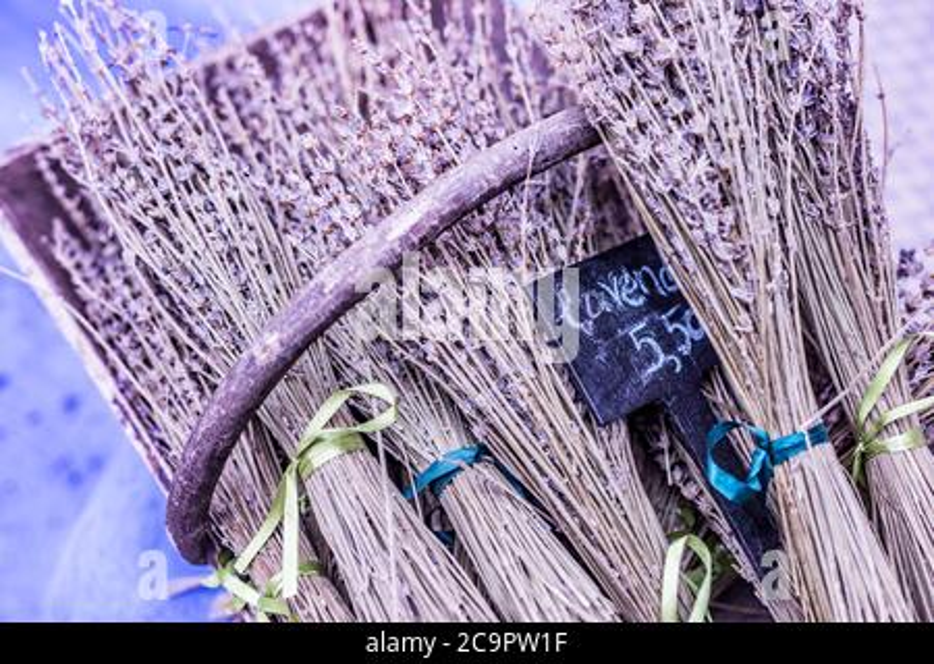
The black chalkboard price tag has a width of 77 millimetres.
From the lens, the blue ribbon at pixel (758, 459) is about 829 millimetres away.
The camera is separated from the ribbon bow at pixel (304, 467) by 865 millimetres.
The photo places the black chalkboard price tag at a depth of 879 millimetres.
